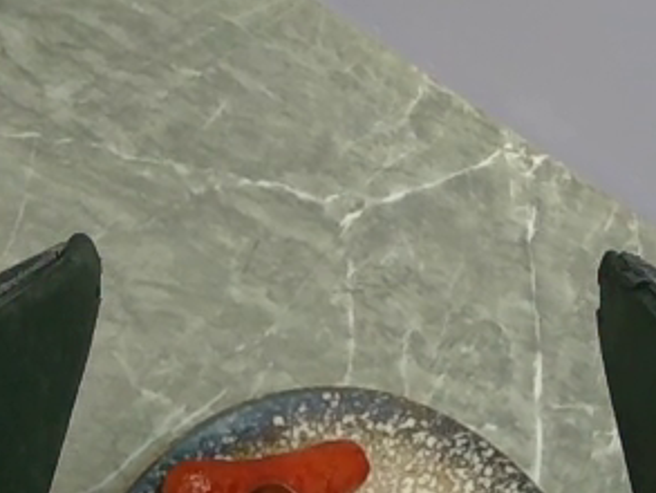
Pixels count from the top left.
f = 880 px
Prompt: If I'm looking through this camera, how far away is the spot at x=533, y=420 (centimetres)? Tell me briefly.
Response: Approximately 49.6 centimeters.

Prompt: How far apart are the spot at x=533, y=420 and the spot at x=289, y=117 in real space, point to point (centimetres)? Tell me briefly.
Response: My estimate is 22.2 centimeters.

Prompt: Looking at this photo, what's the depth of the spot at x=119, y=442 (centimetres)? Tell me briefly.
Response: The spot at x=119, y=442 sits about 37.6 centimeters away.

